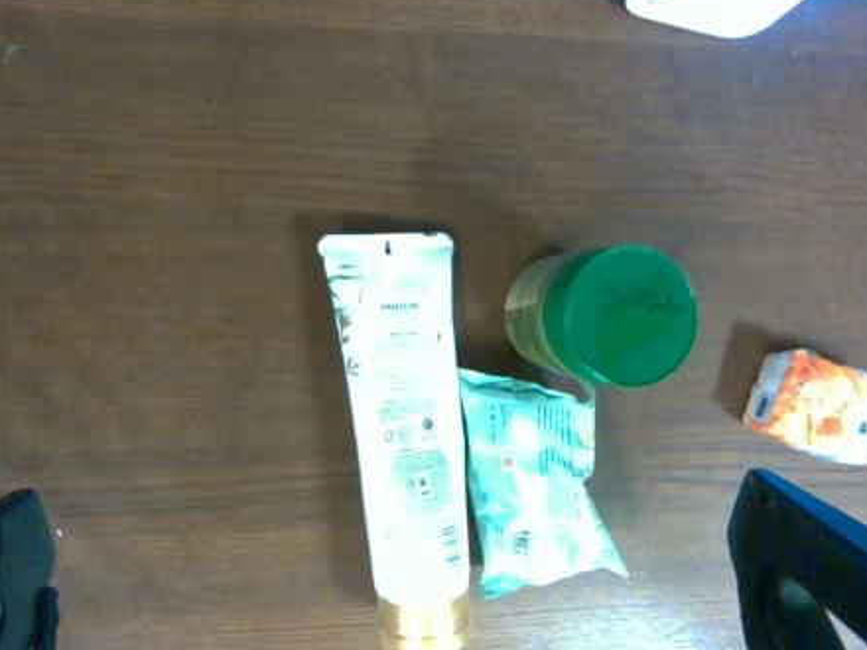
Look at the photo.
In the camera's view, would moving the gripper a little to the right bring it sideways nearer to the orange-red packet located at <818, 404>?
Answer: yes
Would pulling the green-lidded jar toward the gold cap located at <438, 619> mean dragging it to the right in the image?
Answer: no
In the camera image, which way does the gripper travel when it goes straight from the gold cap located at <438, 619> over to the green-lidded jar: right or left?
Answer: right
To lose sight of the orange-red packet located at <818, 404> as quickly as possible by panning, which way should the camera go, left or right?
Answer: left
